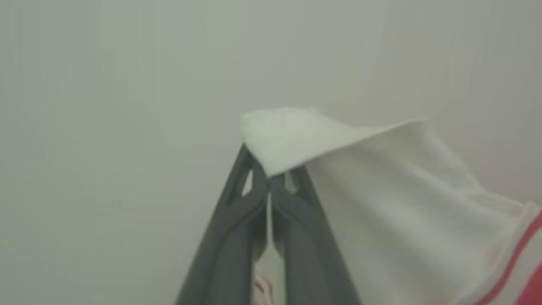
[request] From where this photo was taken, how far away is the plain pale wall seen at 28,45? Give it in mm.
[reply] Around 281 millimetres.
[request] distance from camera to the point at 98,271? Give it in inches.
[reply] Around 12.4 inches.
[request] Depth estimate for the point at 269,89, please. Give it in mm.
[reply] Around 283 millimetres.
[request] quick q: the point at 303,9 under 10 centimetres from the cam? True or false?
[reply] False.
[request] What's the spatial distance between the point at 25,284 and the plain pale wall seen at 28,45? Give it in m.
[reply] Around 0.193 metres.
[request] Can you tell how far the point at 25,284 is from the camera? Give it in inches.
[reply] Around 12.6 inches.
